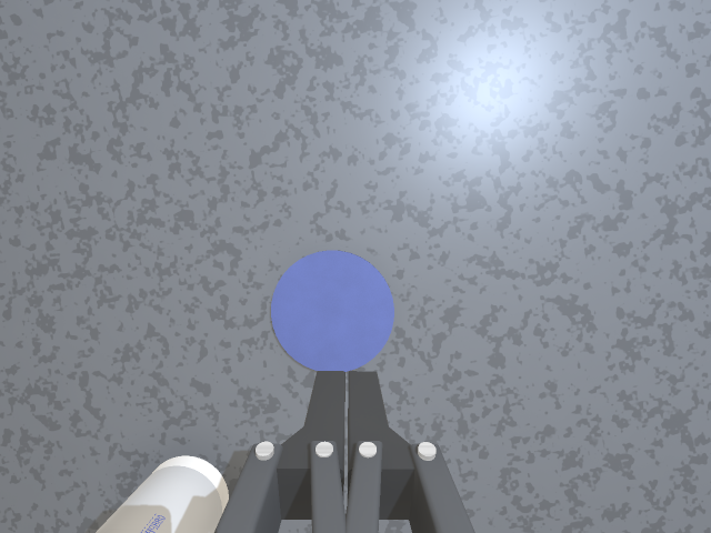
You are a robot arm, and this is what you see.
Operator: Estimate depth: the coaster seen at <332, 311>. A rough figure will do.
Robot: Close to 32 cm.
Operator: depth from camera for pixel <527, 484>
A rough figure will do.
Robot: Around 33 cm.
Operator: Calculate the distance from pixel <296, 109> to the coaster seen at <332, 311>. A rough figure will do.
Robot: Best guess: 15 cm.
Operator: What distance separates pixel <296, 109> from the camera? A rough figure will do.
Robot: Somewhere near 31 cm.
